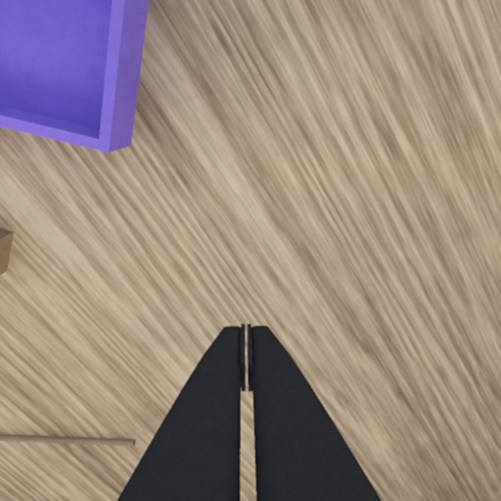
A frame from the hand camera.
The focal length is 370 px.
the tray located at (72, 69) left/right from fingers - 0.095 meters to the left.
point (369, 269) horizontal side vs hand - Right.
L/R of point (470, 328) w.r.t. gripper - Right.
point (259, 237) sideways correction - 0.010 meters to the right.
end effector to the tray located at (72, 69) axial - 0.117 meters.
